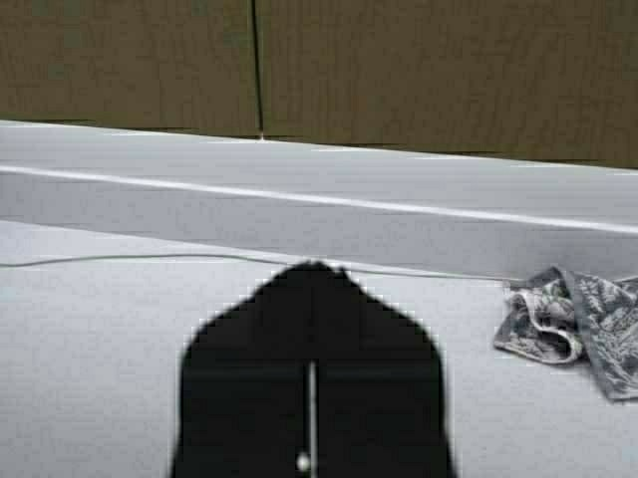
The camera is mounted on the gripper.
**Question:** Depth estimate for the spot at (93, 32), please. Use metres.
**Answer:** 0.532 metres

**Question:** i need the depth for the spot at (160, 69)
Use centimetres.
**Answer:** 53.2 centimetres

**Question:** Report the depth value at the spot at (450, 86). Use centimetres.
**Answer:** 48.8 centimetres

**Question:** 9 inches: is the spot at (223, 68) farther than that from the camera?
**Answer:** yes

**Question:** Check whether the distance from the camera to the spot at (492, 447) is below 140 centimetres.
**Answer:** yes

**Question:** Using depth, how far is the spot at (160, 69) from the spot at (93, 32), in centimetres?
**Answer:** 6.1 centimetres

